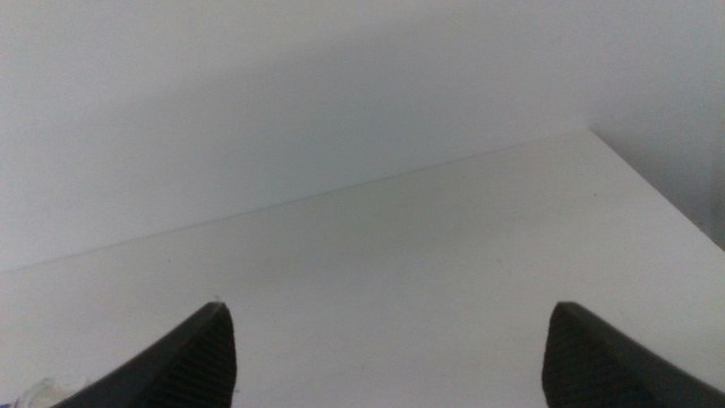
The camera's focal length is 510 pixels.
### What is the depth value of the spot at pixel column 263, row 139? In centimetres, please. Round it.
around 64 centimetres

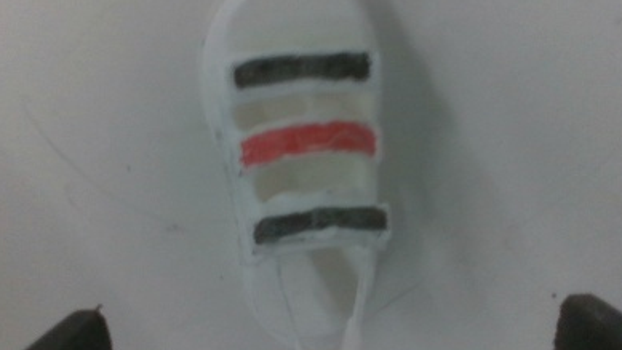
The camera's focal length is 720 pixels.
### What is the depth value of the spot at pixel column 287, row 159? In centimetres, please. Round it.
around 20 centimetres

